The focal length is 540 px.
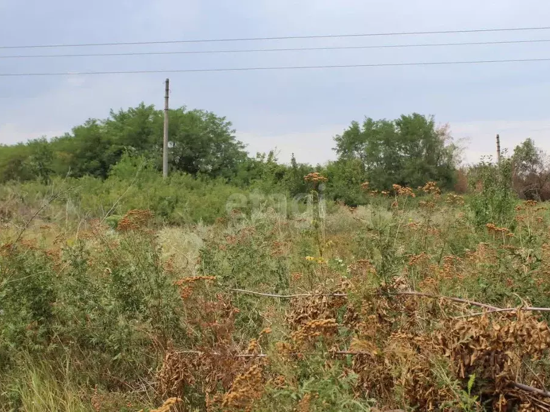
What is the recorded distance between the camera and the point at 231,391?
235cm

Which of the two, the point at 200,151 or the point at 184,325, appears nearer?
the point at 184,325

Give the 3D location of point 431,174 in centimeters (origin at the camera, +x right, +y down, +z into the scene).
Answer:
(1271, -253, 4396)

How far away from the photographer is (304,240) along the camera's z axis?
18.0 feet

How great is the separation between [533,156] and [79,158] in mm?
32204

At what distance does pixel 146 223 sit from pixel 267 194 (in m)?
14.8

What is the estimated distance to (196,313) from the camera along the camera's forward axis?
3.26 metres

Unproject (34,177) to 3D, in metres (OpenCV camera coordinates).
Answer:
(-16.06, -1.92, 36.34)

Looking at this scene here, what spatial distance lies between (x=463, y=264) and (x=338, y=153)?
47.5 m

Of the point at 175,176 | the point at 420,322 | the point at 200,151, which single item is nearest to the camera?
the point at 420,322

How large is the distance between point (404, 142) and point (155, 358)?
44302 millimetres

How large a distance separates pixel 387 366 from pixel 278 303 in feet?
4.68

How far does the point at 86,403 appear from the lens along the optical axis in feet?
11.1

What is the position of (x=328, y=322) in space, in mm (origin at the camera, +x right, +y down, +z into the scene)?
(236, 519, 2405)

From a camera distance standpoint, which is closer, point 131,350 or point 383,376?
point 383,376

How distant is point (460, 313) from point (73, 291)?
2634 millimetres

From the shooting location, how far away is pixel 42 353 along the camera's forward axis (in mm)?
3771

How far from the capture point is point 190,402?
9.48ft

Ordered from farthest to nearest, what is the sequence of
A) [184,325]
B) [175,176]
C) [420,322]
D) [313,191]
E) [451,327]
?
[175,176] > [313,191] > [184,325] > [420,322] > [451,327]

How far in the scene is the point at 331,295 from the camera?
2.83 metres

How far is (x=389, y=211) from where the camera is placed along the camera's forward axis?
557 cm

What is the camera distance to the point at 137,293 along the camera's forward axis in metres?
3.66

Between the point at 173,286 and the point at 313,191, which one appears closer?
the point at 173,286
